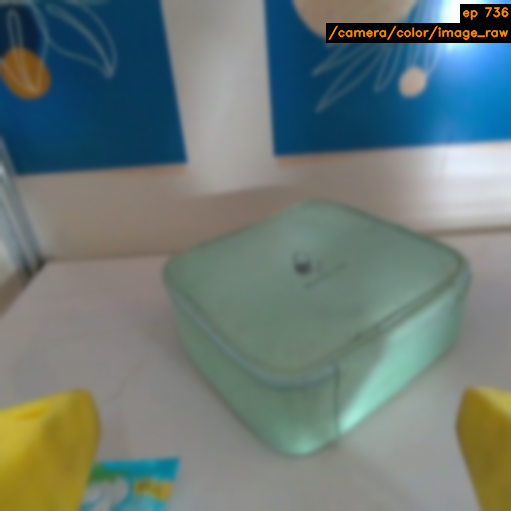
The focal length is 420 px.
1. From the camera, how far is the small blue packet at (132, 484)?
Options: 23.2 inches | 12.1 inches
12.1 inches
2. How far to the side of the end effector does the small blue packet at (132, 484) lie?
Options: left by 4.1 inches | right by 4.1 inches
left by 4.1 inches
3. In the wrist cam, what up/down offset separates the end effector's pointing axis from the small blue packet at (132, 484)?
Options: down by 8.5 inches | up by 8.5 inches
down by 8.5 inches
